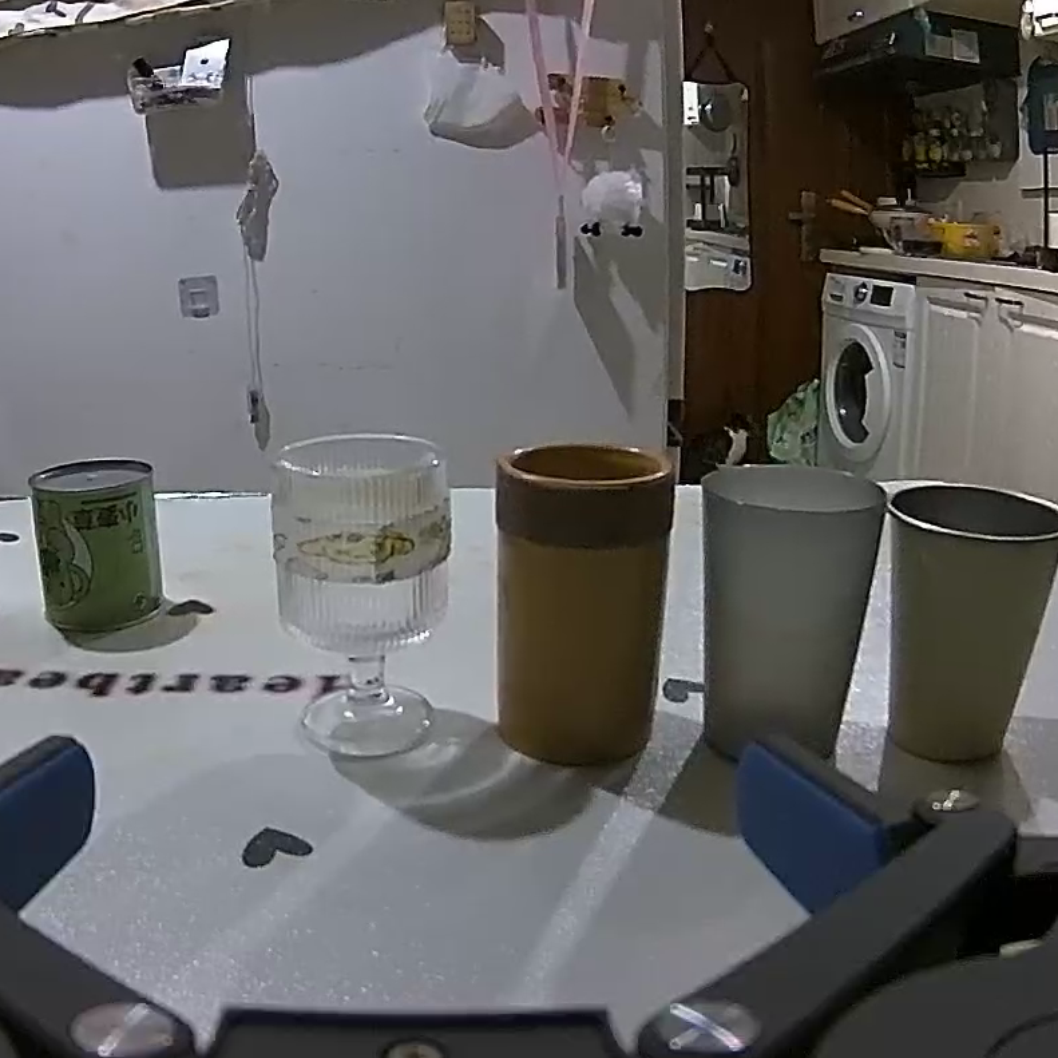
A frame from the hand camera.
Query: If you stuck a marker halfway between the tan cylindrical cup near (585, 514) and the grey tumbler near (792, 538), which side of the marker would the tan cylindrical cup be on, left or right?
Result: left
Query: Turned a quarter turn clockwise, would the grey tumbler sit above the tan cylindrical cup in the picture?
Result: no
